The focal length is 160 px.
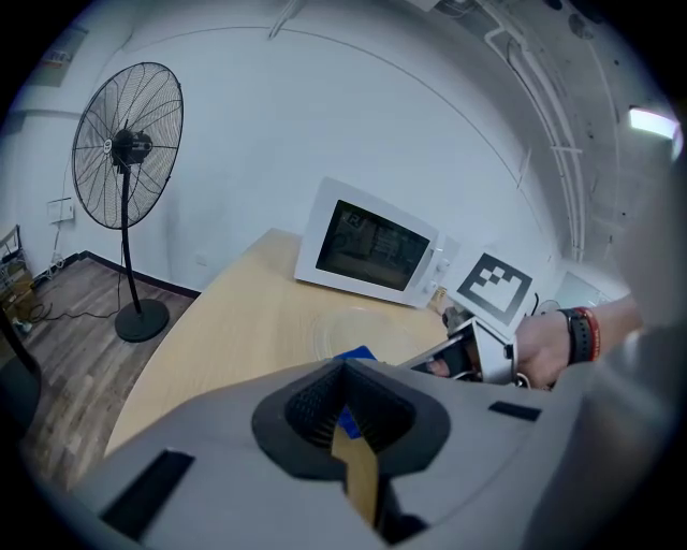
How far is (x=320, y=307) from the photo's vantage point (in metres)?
0.344

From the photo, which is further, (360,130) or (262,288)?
(360,130)

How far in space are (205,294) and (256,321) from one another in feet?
0.371

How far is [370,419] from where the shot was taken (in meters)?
0.074

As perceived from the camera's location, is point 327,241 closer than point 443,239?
Yes

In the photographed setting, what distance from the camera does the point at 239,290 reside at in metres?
0.292

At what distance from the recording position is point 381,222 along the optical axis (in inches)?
14.32

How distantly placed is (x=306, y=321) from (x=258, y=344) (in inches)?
3.89

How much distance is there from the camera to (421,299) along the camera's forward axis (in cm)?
49.5

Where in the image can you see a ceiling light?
[654,121]

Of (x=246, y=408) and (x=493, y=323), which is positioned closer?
(x=246, y=408)

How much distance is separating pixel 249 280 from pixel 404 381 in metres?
0.356

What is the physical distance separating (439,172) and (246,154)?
1.366 m

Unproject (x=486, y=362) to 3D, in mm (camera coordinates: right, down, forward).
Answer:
(104, 62, 87)

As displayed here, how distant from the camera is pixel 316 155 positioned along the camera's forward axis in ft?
2.826

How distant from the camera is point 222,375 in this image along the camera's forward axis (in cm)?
14.5

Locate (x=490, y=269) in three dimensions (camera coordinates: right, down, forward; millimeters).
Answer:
(126, -7, 113)

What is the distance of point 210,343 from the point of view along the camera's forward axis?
0.564 feet
